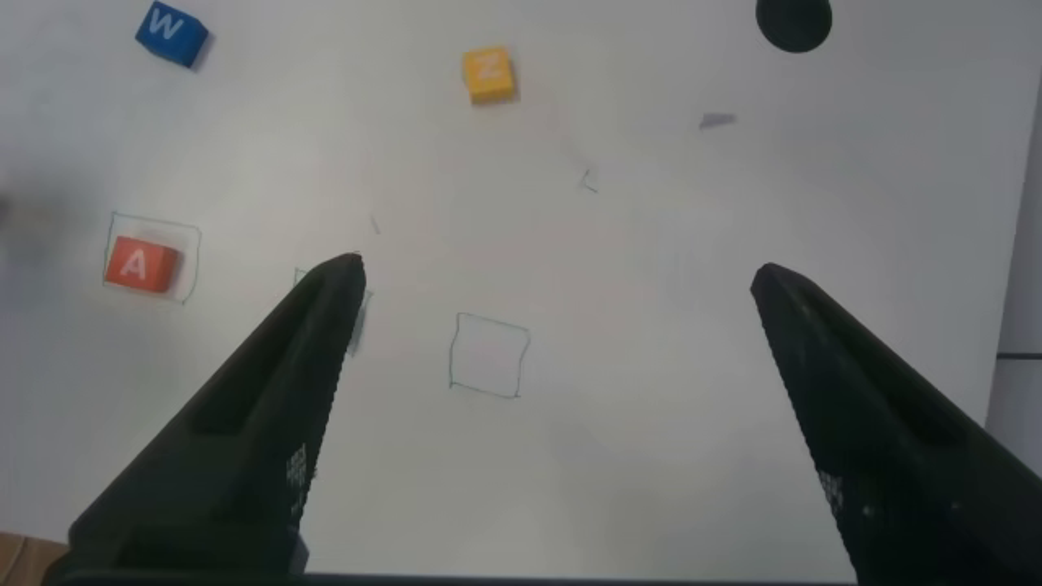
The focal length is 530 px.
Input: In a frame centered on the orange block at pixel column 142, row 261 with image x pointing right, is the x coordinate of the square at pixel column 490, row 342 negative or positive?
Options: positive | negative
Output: positive
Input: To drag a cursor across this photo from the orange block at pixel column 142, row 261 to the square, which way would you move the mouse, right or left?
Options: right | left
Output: right
